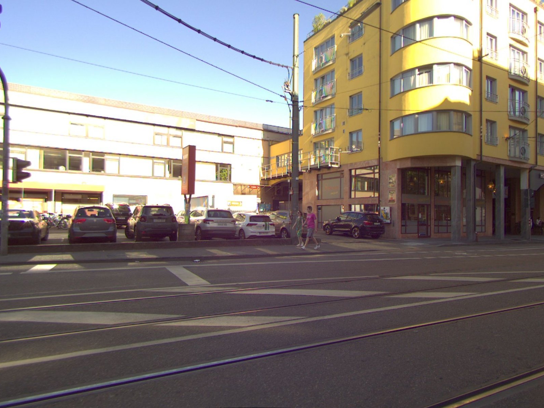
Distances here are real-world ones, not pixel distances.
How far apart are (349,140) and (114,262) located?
20354 millimetres

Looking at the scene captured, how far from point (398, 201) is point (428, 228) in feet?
11.8

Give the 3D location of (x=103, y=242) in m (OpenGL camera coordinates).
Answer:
(-6.36, -1.40, -12.28)

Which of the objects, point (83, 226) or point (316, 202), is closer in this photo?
point (83, 226)

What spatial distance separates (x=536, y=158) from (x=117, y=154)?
34310 millimetres

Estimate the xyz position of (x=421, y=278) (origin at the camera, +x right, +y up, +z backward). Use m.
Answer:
(3.59, -1.72, -8.25)

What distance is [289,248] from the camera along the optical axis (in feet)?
48.4

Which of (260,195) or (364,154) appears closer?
(364,154)

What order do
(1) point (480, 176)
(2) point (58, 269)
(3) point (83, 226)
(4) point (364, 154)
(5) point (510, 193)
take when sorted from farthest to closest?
(5) point (510, 193)
(1) point (480, 176)
(4) point (364, 154)
(3) point (83, 226)
(2) point (58, 269)

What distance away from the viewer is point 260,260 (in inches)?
446

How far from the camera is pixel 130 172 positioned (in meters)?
30.9

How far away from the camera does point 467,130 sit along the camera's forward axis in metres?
21.8

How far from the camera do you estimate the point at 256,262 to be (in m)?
10.7

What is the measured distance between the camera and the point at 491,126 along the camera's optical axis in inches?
908

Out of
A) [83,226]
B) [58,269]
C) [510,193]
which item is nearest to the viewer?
[58,269]

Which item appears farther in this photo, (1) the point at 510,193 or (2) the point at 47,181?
(1) the point at 510,193

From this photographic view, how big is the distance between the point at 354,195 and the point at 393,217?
4690 millimetres

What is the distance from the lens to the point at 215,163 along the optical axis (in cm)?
3768

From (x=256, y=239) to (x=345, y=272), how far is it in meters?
7.20

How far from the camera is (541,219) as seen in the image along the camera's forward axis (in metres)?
31.1

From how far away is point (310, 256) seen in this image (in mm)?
12812

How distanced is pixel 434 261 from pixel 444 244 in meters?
8.73

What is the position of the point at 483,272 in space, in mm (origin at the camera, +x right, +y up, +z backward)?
(5790, -1800, -9488)
